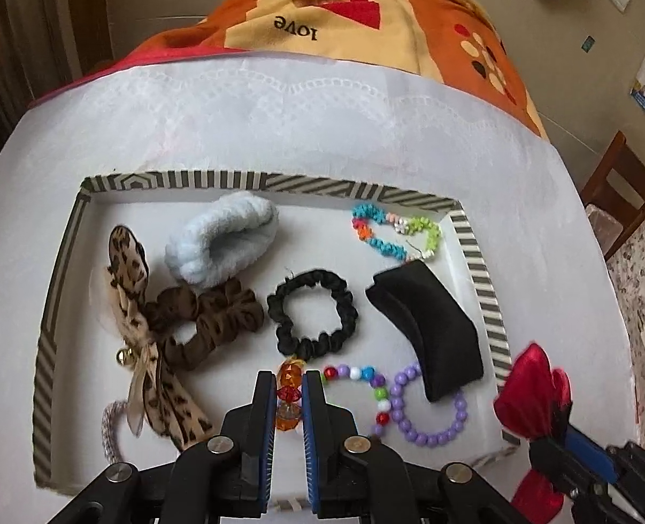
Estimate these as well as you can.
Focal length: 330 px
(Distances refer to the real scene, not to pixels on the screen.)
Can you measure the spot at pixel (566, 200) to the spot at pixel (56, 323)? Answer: 62.4 centimeters
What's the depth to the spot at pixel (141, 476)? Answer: 6.1 centimeters
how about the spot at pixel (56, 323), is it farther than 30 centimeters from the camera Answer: no
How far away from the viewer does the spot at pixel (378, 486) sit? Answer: 6.0 centimeters
